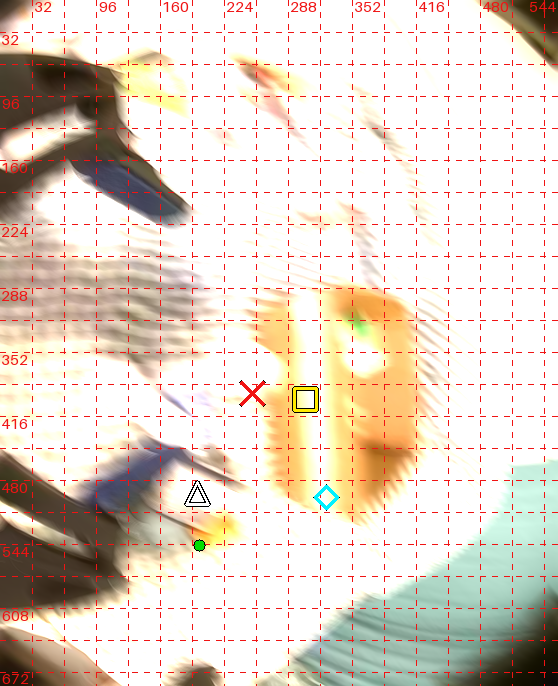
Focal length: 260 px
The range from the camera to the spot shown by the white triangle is 21.0 cm.
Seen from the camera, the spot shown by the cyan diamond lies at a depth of 25.5 cm.
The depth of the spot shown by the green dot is 24.1 cm.
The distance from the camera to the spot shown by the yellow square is 27.2 cm.
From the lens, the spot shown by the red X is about 30.0 cm away.
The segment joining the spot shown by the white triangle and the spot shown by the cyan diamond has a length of 14.6 cm.
